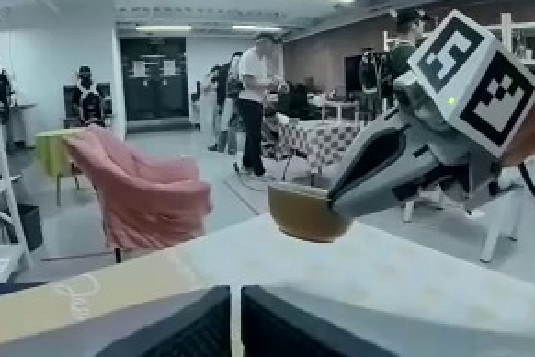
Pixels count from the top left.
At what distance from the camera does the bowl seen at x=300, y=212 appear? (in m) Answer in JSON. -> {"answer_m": 0.268}
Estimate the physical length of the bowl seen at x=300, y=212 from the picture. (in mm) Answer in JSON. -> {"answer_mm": 85}
